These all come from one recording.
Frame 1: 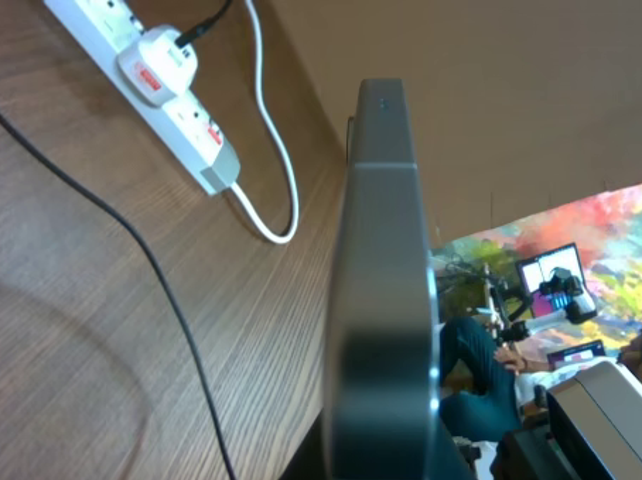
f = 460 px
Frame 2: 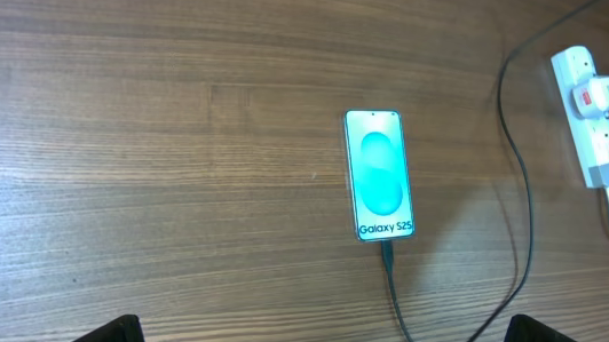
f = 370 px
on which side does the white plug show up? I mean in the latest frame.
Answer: Right.
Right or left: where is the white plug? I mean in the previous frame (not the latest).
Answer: Left.
